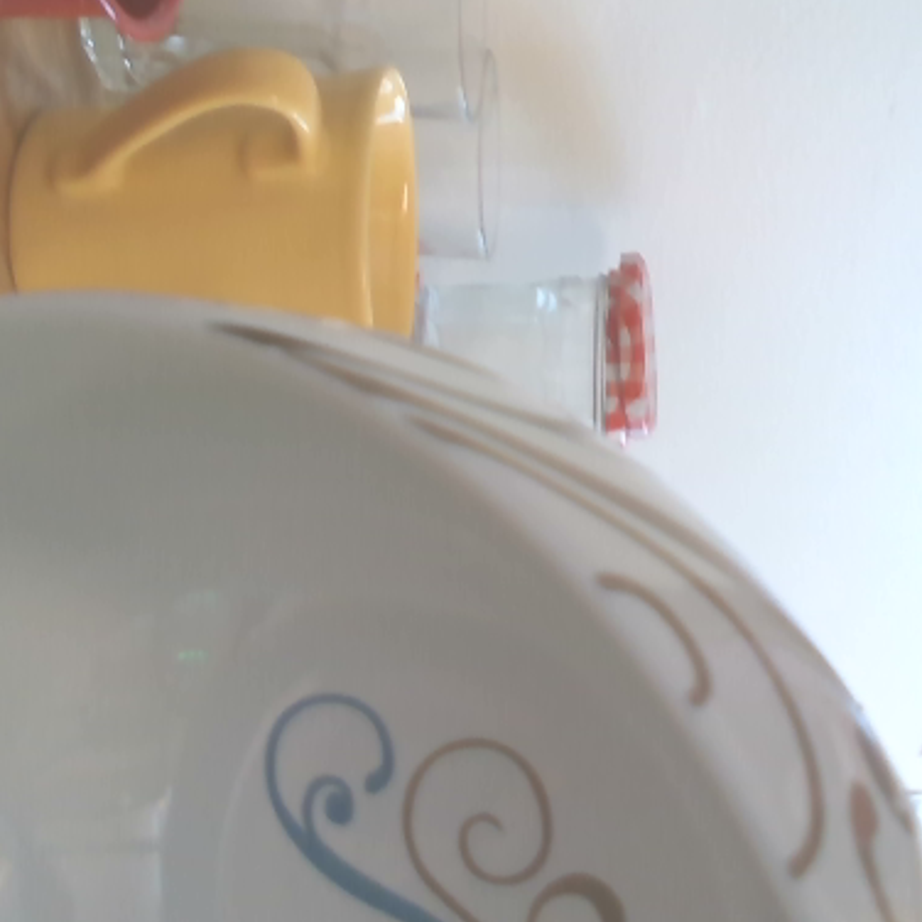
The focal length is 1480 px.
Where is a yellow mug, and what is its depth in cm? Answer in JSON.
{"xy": [212, 209], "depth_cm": 43.6}
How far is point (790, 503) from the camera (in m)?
0.824
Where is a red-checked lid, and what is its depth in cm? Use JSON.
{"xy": [626, 351], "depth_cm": 63.8}
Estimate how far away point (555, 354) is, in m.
0.647
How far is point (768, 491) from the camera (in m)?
0.818
